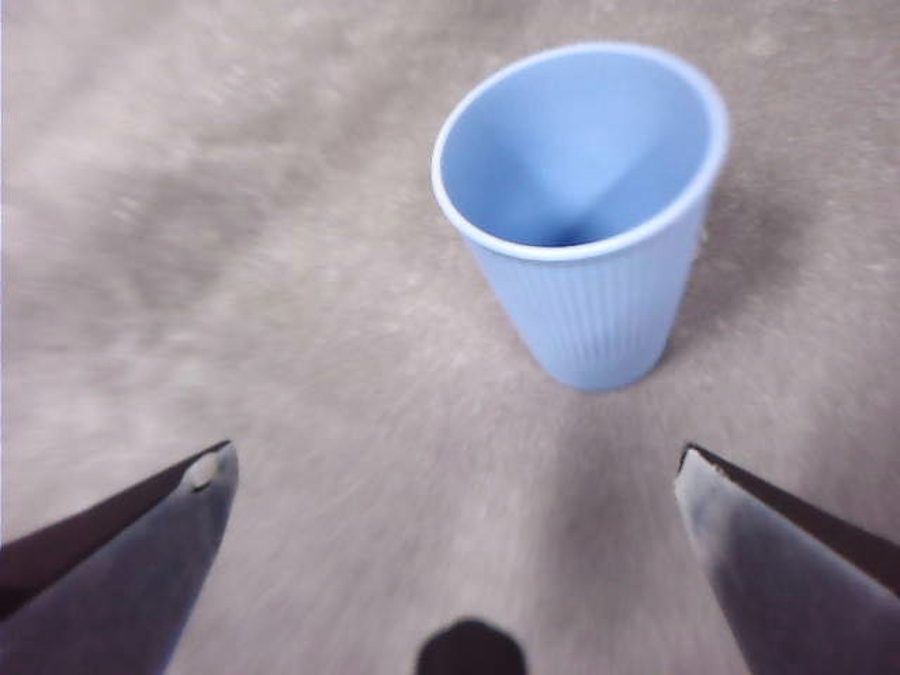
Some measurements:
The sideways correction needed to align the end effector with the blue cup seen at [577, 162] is 43 mm to the right.
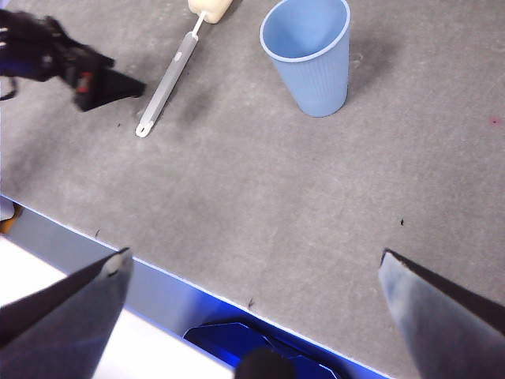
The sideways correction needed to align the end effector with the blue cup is 48 mm to the right.
